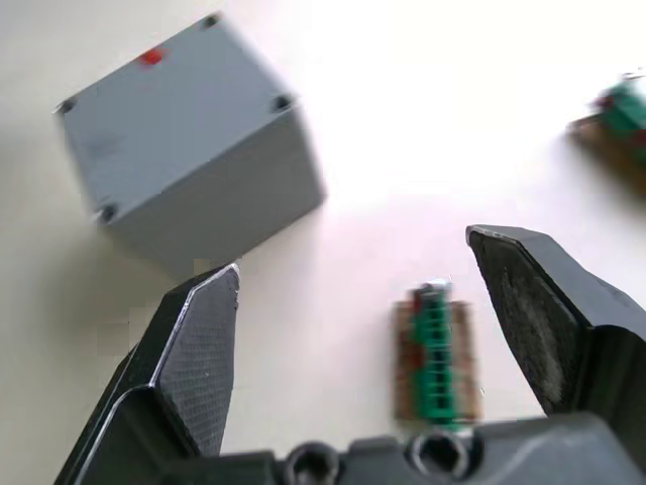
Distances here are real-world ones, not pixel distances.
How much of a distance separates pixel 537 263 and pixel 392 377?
87 millimetres

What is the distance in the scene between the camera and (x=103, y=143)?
13.9cm

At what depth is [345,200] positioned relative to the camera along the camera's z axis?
0.182m

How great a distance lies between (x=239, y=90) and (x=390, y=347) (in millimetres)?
108

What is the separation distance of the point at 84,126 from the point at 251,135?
0.068 metres

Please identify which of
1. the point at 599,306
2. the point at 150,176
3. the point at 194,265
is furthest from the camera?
the point at 194,265

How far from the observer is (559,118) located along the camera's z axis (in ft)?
0.581

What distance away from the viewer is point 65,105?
154mm

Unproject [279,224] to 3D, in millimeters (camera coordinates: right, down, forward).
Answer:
(-20, -7, 178)

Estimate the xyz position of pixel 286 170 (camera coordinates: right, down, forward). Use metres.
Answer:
(-0.014, -0.027, 0.152)

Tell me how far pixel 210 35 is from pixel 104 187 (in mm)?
75

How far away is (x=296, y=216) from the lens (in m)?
0.180

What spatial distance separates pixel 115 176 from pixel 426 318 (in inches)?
4.54

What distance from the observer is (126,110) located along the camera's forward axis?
0.145m

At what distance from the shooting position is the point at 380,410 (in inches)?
5.50

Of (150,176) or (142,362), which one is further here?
(150,176)

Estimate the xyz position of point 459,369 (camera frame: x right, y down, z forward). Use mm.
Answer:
(46, 43, 131)

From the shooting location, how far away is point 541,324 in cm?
7.1

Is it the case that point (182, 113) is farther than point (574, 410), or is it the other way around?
point (182, 113)

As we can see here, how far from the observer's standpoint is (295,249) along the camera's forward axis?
176 mm

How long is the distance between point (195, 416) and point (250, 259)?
4.38 inches

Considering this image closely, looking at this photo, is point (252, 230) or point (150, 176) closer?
point (150, 176)

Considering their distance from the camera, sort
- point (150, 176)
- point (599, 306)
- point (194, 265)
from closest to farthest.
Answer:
1. point (599, 306)
2. point (150, 176)
3. point (194, 265)
